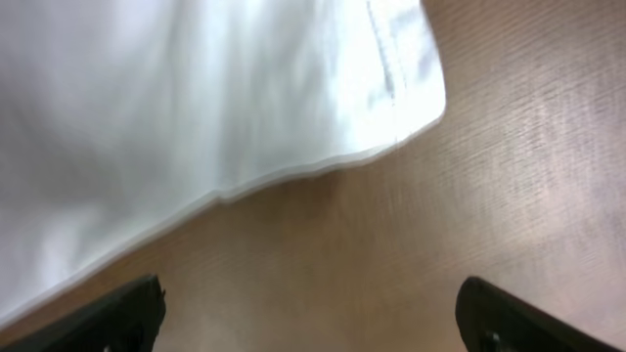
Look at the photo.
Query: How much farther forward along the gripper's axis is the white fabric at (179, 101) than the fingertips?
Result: 5.4 centimetres
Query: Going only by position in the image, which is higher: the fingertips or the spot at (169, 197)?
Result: the spot at (169, 197)
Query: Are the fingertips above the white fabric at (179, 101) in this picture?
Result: no
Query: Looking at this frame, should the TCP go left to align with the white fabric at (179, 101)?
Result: yes
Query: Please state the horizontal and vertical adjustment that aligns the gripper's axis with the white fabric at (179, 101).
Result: left 5.2 centimetres / up 4.6 centimetres
